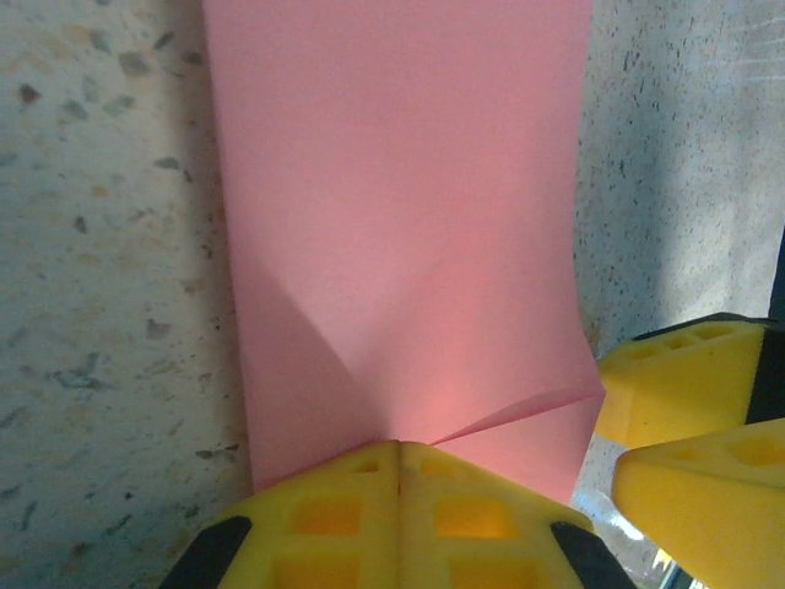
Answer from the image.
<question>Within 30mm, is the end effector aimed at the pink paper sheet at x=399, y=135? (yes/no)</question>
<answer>no</answer>
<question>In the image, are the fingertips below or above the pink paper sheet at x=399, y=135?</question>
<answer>below</answer>
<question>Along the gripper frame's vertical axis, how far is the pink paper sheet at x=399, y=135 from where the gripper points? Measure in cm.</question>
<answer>6.0 up</answer>
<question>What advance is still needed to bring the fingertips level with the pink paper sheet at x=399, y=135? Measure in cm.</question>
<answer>1.8</answer>
